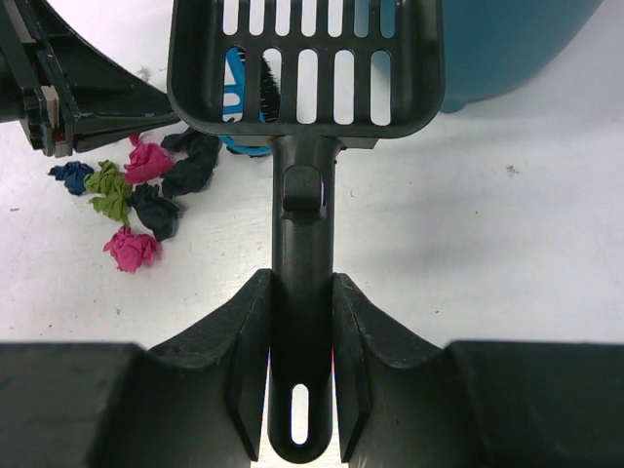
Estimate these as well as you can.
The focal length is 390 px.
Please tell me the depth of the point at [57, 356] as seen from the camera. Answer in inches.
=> 1.3
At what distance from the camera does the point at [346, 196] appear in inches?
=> 14.3
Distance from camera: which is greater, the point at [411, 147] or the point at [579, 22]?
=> point at [411, 147]
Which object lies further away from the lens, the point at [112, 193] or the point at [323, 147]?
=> point at [112, 193]
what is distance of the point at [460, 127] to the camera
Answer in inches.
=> 14.1
